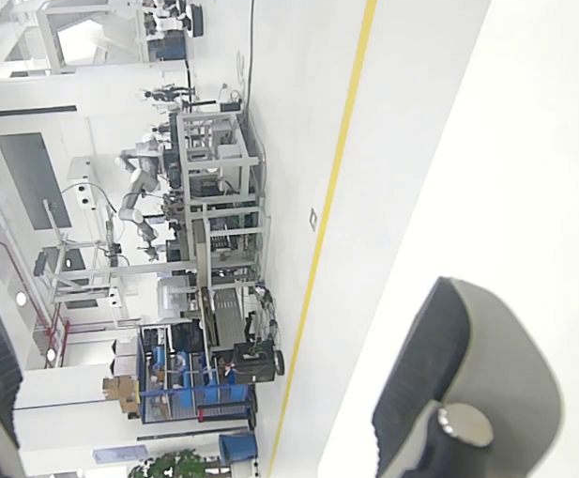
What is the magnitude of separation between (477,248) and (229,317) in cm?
470.6

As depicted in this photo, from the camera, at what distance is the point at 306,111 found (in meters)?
3.007

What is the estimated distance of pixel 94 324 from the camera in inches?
235.67

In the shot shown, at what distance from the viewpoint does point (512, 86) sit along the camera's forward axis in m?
0.316

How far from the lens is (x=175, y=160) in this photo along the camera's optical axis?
410.1cm

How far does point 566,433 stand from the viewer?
28.5 centimetres

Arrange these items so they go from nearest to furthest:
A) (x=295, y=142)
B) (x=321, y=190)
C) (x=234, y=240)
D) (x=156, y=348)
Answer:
(x=321, y=190) < (x=295, y=142) < (x=234, y=240) < (x=156, y=348)

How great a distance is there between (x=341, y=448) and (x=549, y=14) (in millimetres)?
635

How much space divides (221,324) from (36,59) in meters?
4.812

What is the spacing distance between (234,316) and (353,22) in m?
3.429

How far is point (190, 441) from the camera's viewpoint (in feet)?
18.713

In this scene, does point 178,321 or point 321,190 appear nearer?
point 321,190

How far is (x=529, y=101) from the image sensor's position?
304 millimetres

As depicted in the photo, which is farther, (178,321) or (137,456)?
(137,456)

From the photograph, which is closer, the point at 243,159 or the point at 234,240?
the point at 243,159

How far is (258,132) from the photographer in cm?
440.6

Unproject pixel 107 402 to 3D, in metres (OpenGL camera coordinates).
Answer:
(-2.687, -2.406, -5.521)

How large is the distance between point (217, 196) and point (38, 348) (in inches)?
172.22

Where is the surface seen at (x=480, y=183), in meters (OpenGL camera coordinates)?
(0.133, 0.038, -0.348)

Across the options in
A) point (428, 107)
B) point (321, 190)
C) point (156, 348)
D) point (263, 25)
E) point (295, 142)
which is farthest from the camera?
point (156, 348)

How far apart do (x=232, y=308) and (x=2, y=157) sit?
417.5 centimetres

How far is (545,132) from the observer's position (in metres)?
0.294

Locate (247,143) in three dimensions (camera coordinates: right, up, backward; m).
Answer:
(-0.516, 1.008, -4.607)
